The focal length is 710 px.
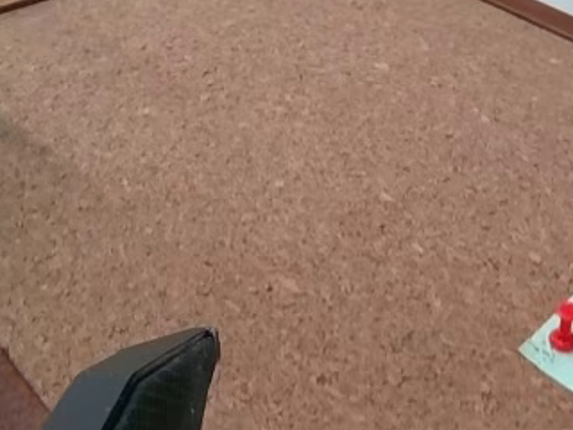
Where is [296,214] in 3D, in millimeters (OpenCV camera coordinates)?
(4, 0, 227)

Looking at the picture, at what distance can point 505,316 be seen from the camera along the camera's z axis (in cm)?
18.9

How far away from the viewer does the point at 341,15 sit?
13.09 inches

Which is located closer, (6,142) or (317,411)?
(317,411)

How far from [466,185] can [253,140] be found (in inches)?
3.04

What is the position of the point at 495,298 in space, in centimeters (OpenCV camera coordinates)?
(5.9, 2.4, 19.5)

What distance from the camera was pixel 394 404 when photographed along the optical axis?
17.0cm

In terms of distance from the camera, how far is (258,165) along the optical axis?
0.810 feet

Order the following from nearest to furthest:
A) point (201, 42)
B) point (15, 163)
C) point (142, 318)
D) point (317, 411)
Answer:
point (317, 411)
point (142, 318)
point (15, 163)
point (201, 42)

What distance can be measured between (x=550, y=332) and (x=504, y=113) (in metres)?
0.11

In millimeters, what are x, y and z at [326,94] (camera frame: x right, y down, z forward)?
(16, -46, 280)

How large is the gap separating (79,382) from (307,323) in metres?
0.12

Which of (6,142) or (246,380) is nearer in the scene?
(246,380)

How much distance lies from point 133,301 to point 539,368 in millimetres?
112

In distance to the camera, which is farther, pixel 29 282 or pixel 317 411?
pixel 29 282

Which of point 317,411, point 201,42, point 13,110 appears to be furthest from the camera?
point 201,42

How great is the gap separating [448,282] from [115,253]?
0.10 m

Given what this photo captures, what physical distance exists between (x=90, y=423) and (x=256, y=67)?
241mm

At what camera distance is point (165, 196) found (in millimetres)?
237

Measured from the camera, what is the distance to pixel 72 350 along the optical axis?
190 mm

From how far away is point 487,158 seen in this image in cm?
24.5

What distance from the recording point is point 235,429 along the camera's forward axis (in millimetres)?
167

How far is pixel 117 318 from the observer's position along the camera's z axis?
197mm
